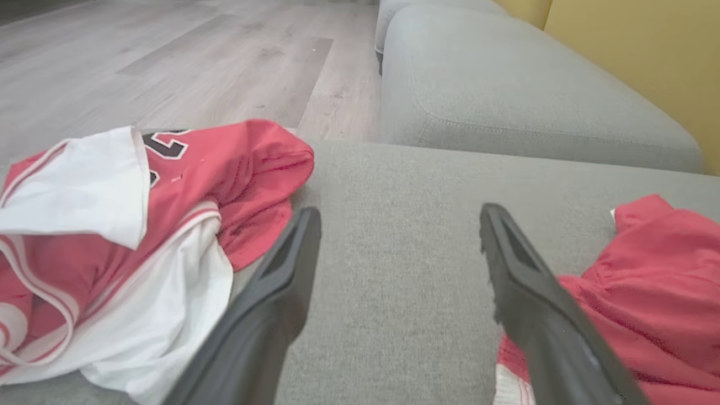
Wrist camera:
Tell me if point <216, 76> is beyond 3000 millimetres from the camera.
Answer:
no
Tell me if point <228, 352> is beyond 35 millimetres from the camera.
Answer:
yes
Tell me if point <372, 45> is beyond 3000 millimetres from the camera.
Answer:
no
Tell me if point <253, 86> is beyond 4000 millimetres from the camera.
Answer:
no
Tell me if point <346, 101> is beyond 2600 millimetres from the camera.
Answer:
no
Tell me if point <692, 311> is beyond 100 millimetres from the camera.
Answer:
yes
